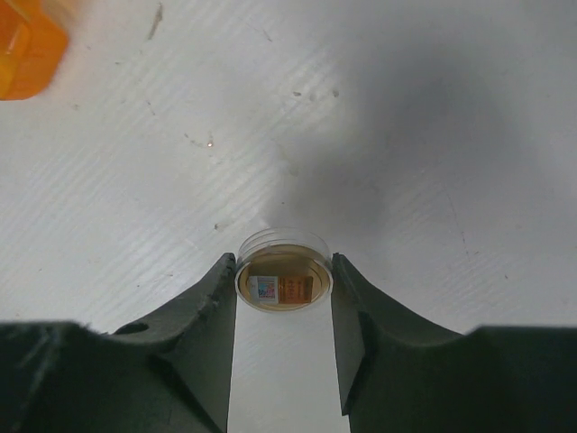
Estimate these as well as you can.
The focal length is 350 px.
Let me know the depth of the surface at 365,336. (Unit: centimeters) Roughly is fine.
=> It's about 7 cm away.
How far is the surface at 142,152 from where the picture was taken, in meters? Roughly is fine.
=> That's 0.18 m.
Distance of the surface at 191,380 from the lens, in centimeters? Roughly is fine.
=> I'd say 7 cm.
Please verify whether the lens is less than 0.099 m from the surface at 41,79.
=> No.
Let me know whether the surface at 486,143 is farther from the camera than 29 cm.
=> No.
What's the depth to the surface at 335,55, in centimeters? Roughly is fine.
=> Maybe 15 cm.
